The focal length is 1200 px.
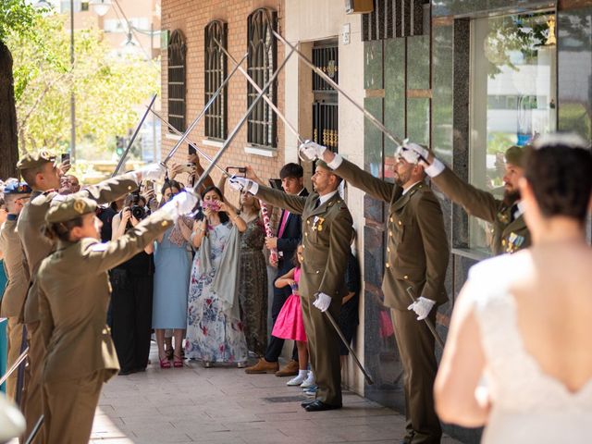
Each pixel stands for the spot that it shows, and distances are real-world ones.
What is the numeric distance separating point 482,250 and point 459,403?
173 inches

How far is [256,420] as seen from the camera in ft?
27.3

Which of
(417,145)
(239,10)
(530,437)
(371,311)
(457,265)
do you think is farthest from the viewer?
(239,10)

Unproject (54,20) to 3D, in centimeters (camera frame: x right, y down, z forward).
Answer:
(-652, -543, 3247)

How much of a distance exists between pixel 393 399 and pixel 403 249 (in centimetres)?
164

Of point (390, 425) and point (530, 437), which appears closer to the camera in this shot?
point (530, 437)

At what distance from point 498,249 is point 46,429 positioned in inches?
96.2

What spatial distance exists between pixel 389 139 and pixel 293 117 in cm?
243

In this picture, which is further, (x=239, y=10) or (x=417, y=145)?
(x=239, y=10)

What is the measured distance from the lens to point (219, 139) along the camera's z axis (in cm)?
1406

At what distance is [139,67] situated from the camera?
40.8 m

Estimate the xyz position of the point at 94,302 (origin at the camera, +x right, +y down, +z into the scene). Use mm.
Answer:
(-963, 388, 5766)

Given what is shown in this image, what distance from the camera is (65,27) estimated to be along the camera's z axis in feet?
133

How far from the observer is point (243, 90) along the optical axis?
1284 cm

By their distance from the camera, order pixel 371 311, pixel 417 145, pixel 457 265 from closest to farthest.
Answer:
1. pixel 417 145
2. pixel 457 265
3. pixel 371 311

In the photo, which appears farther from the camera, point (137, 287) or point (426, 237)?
point (137, 287)

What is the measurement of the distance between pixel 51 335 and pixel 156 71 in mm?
36173

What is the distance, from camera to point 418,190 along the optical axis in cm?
731

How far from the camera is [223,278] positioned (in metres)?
10.2

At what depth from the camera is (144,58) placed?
4450 centimetres

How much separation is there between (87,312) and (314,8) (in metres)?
5.06

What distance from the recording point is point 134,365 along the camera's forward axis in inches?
397

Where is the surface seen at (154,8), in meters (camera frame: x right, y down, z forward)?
(-5.38, -8.07, 45.59)
